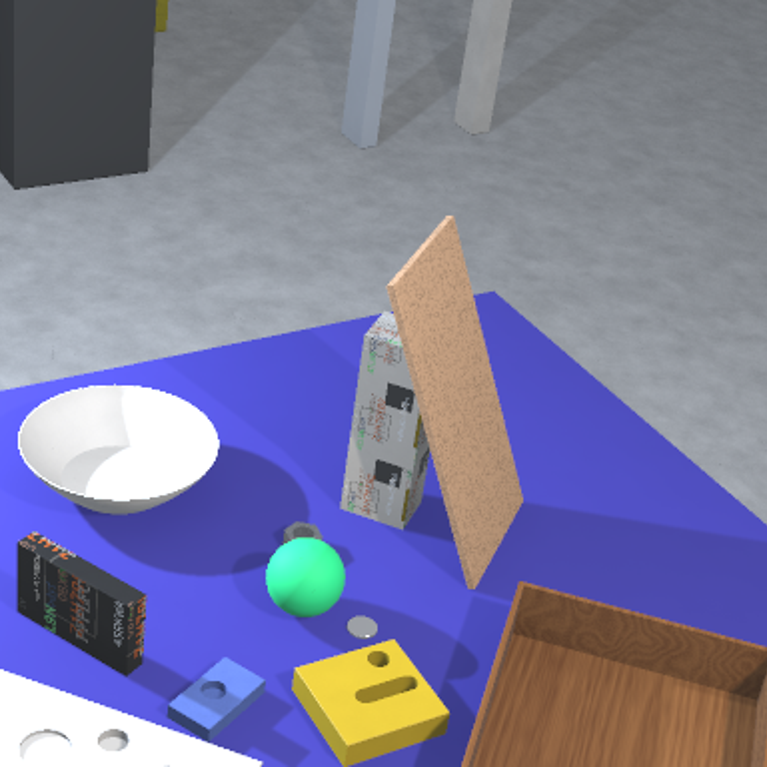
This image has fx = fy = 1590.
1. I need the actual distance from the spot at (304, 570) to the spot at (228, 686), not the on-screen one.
10.0 centimeters
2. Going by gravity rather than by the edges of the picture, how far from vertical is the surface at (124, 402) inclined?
37 deg
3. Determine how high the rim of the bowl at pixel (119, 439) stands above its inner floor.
3.8 centimeters
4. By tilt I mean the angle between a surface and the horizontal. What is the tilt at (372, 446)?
90 deg
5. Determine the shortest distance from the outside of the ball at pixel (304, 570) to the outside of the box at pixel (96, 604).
10.1 centimeters
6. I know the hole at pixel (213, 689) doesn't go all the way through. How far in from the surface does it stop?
0.7 centimeters
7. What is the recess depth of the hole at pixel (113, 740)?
0.8 centimeters
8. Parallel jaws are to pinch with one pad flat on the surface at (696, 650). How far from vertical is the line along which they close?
90 deg
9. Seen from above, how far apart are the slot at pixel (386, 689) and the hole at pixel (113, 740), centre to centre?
18.4 centimeters
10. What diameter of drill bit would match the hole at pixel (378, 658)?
1.6 centimeters
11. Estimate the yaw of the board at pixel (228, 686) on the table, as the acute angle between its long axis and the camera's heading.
29 deg
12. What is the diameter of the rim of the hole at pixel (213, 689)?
1.7 centimeters
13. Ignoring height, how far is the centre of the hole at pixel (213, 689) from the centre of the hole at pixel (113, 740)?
7.8 centimeters
